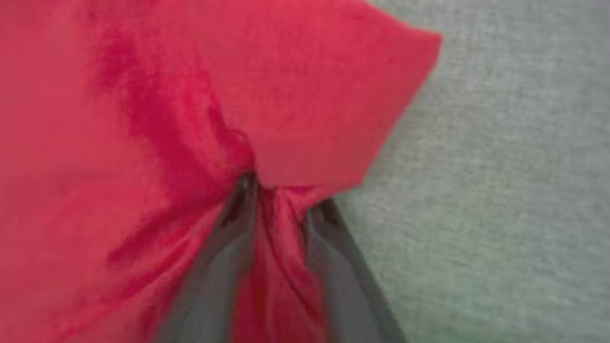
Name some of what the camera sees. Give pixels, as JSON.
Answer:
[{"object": "red garment", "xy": [69, 131]}]

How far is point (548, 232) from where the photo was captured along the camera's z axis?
0.275 feet

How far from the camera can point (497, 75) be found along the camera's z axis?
8.8 cm

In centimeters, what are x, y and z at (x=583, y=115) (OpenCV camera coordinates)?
(7.5, -1.5, 8.5)

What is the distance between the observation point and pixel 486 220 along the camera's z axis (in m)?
0.086

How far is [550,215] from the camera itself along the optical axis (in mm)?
84

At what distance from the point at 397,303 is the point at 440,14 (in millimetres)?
84

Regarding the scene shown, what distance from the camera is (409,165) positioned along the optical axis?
0.089m

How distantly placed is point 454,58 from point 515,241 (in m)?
0.053

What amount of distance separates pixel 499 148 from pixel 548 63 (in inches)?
1.08

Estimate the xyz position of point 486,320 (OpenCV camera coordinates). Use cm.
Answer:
(4.8, 3.9, 8.4)

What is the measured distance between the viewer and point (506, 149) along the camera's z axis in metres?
0.087

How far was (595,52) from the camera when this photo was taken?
8.6 cm

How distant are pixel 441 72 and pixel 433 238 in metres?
0.047

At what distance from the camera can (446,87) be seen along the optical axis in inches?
3.52
